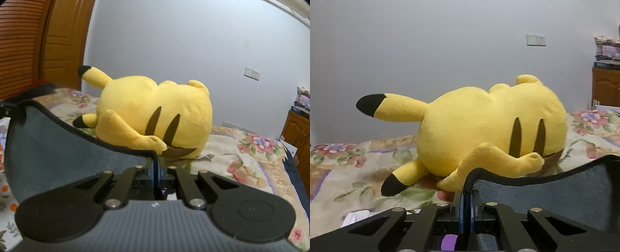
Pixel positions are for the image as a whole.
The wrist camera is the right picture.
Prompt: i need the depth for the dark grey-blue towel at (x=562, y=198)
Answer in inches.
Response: ~7.6 inches

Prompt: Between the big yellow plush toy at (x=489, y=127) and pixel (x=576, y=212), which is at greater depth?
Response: the big yellow plush toy at (x=489, y=127)

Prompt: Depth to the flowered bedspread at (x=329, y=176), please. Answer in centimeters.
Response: ~49.9 centimeters

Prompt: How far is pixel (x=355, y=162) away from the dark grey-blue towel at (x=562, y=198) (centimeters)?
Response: ~62.5 centimeters

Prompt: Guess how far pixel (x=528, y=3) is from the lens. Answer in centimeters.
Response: ~135.9 centimeters

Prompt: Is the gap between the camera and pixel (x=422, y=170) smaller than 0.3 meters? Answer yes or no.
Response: no

